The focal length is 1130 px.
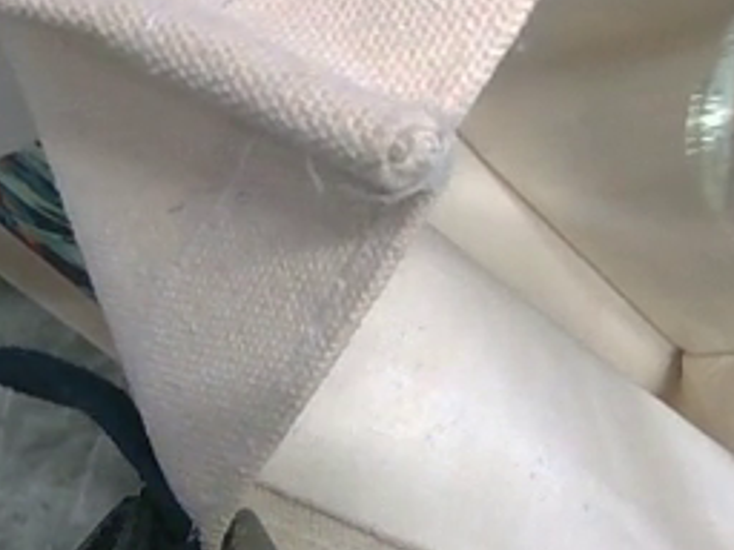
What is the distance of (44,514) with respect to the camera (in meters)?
0.312

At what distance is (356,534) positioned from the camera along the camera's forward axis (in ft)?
0.511

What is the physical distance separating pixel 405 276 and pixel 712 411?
0.286m

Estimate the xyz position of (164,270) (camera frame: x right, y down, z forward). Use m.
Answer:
(-0.021, 0.000, 0.116)

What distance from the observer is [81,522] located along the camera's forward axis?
1.045ft

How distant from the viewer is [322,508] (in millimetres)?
154

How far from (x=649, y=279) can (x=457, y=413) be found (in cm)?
26.9

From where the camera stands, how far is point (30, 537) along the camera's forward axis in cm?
30.9

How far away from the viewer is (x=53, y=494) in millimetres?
314

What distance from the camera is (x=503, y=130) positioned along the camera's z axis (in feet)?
1.311

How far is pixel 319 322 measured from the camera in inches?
4.26

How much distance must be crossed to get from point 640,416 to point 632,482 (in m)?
0.025

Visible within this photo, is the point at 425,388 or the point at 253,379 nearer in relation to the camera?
the point at 253,379

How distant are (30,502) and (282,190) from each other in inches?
9.18

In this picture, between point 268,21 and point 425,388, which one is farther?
point 425,388

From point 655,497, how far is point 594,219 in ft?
0.731

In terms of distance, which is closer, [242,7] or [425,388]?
[242,7]

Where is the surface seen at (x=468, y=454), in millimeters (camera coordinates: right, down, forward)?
(15, 26, 165)

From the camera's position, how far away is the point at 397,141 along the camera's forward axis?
0.304 feet

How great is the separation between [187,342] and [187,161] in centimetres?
1.9

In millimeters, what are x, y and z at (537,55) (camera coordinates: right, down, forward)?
(53, -68, 372)
